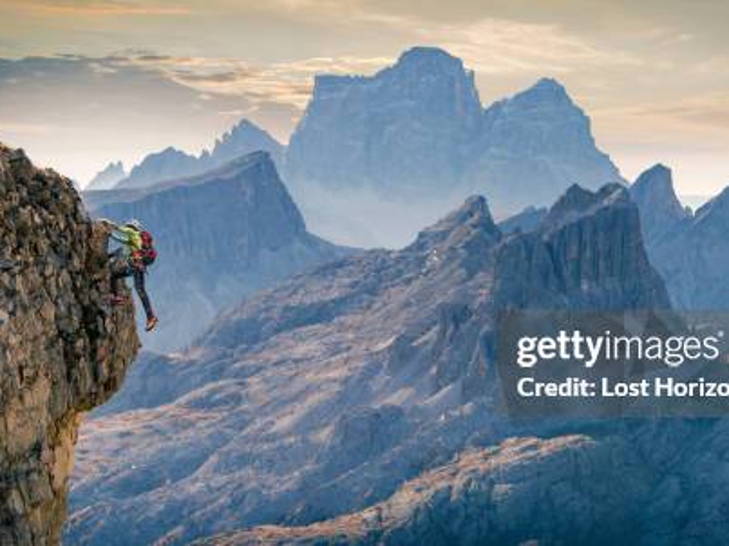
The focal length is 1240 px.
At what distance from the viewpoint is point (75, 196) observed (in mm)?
55779

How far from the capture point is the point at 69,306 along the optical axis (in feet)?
173

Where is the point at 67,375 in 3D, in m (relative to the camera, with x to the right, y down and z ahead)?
(-12.59, 4.33, 52.64)

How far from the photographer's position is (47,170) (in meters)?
56.7

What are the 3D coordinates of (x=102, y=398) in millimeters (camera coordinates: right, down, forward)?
(-12078, 5772, 57037)

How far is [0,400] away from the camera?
45.4 m

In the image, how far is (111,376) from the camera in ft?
186

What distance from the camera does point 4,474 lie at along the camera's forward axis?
4635 centimetres

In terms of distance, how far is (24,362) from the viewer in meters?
47.3

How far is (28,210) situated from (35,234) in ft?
3.37

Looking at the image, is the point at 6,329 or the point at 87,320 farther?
the point at 87,320

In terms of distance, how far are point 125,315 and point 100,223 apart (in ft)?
14.5

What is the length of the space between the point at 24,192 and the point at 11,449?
39.7 feet

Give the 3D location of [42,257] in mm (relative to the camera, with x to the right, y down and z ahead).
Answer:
(-13503, -643, 52040)

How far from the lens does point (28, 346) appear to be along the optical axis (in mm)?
47869

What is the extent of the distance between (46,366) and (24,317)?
8.80ft

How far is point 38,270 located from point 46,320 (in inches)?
94.9

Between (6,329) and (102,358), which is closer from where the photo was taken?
(6,329)

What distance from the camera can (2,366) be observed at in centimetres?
4493

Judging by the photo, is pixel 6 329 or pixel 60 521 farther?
pixel 60 521

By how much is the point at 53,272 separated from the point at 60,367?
4034 mm
